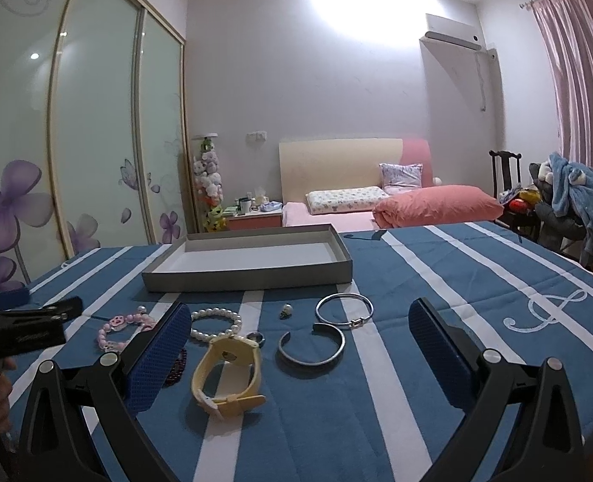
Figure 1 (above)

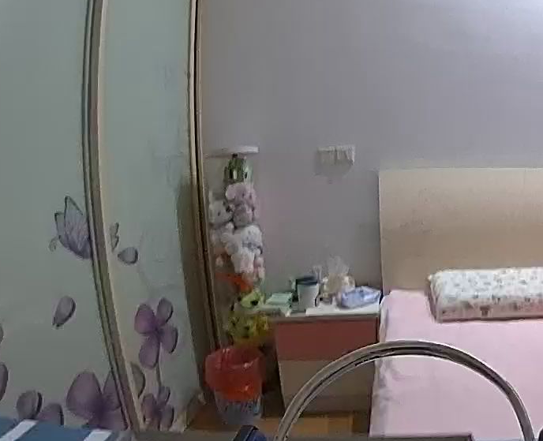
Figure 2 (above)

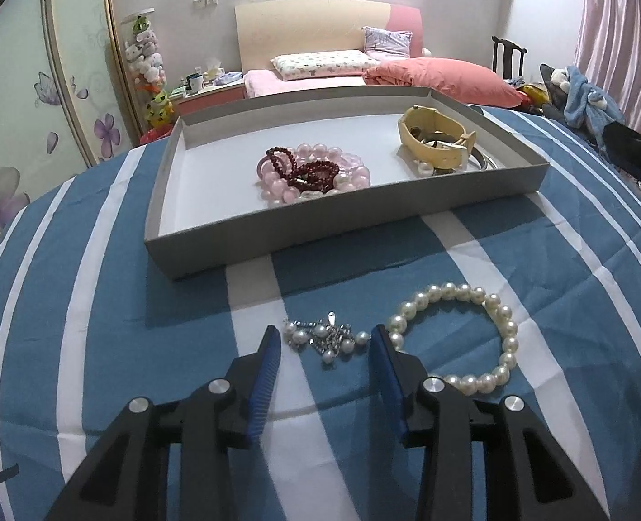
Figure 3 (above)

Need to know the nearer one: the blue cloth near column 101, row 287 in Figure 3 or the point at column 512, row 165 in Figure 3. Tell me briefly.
It's the blue cloth near column 101, row 287 in Figure 3.
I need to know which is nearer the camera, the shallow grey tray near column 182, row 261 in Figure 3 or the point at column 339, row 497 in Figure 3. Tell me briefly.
The point at column 339, row 497 in Figure 3 is closest.
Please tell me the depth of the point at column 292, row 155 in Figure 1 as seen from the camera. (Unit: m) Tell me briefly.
The point at column 292, row 155 in Figure 1 sits about 2.25 metres away.
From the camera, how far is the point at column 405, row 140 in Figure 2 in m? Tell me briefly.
Looks like 2.16 metres.
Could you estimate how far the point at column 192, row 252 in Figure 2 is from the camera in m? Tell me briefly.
Looks like 2.33 metres.
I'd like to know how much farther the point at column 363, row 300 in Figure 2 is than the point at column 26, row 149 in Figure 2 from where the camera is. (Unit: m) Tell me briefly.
Roughly 0.71 metres.
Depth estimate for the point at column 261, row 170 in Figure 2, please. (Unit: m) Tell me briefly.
2.35 metres from the camera.
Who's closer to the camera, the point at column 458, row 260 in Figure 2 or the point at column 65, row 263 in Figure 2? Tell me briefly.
the point at column 65, row 263 in Figure 2
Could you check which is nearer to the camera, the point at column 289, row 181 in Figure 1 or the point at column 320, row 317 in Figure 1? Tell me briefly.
The point at column 320, row 317 in Figure 1, it seems.
